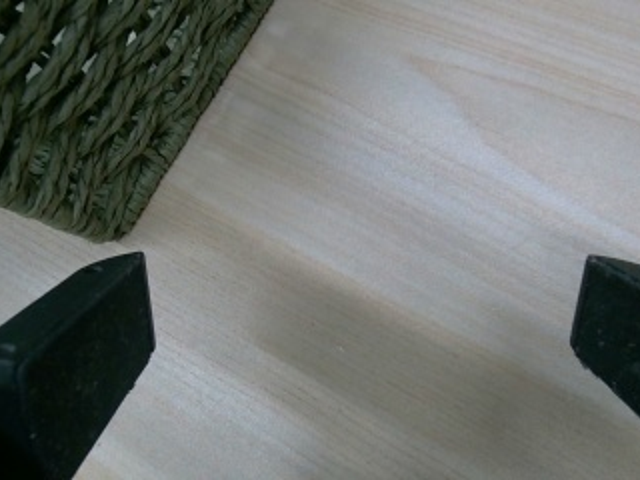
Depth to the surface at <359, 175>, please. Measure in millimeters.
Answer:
About 129mm from the camera.
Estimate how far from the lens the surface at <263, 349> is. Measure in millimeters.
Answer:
Maybe 124mm.
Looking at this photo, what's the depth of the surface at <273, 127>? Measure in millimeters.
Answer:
137mm or so.
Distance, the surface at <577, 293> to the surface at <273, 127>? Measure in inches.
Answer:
~3.9in
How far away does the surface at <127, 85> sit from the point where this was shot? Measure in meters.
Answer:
0.110m, roughly.
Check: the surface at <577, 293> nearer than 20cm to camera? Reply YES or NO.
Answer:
YES
